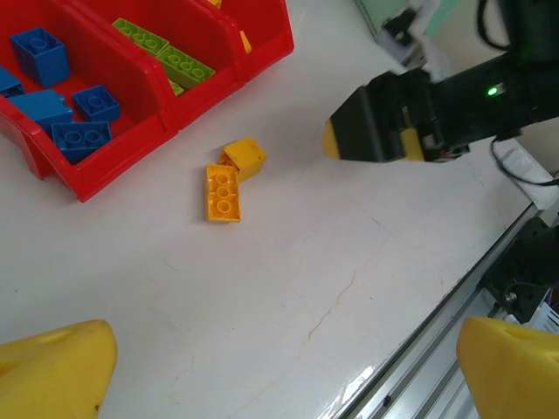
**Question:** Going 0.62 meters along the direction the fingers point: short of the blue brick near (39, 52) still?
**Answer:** no

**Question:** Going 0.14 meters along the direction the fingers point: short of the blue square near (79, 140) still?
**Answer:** yes

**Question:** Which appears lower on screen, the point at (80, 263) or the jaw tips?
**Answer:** the jaw tips

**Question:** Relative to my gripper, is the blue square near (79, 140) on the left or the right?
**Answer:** left

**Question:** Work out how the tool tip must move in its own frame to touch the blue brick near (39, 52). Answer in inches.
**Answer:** 9.3 inches left, 2.6 inches up, 11.4 inches forward

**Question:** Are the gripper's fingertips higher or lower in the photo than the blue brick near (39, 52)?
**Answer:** lower

